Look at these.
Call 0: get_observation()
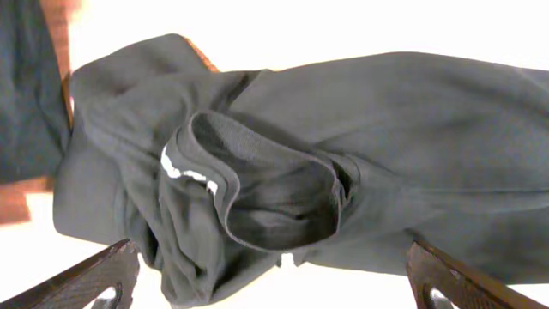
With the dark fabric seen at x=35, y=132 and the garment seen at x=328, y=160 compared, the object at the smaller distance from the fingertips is the garment.
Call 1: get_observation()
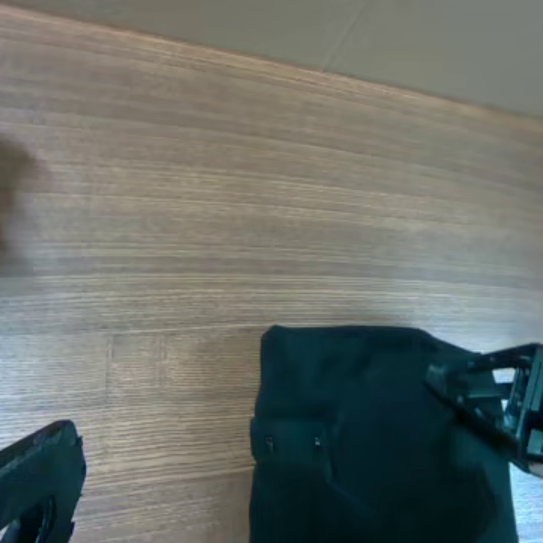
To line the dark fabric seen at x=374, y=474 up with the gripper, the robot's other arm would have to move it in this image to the left.
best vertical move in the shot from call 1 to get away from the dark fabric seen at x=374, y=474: up
